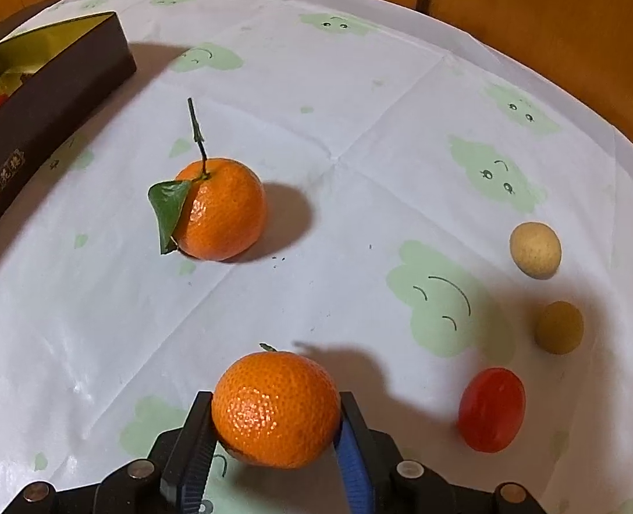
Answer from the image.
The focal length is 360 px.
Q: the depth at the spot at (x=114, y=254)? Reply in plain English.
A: The camera is separated from the spot at (x=114, y=254) by 14.4 centimeters.
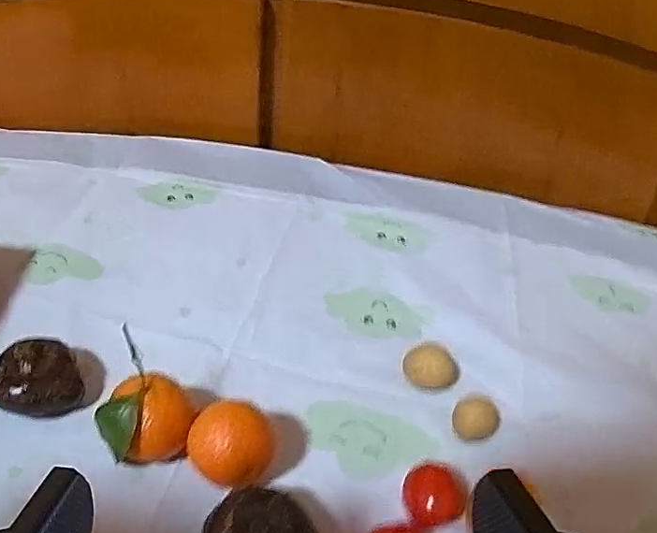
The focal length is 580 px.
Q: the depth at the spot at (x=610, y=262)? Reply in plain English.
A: The camera is separated from the spot at (x=610, y=262) by 46.5 centimeters.
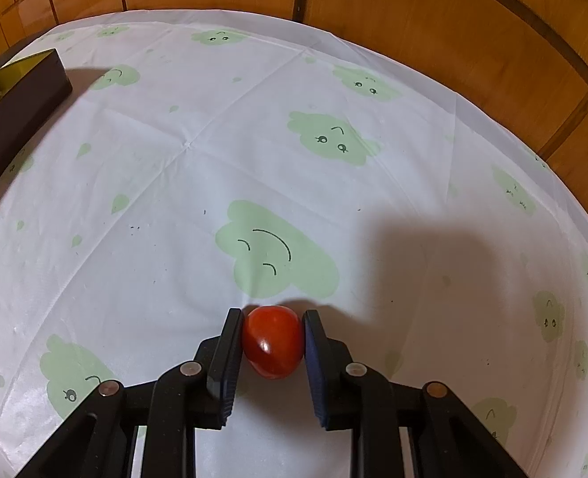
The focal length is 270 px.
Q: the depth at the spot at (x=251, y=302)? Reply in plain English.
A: The camera is separated from the spot at (x=251, y=302) by 12.5 centimeters.
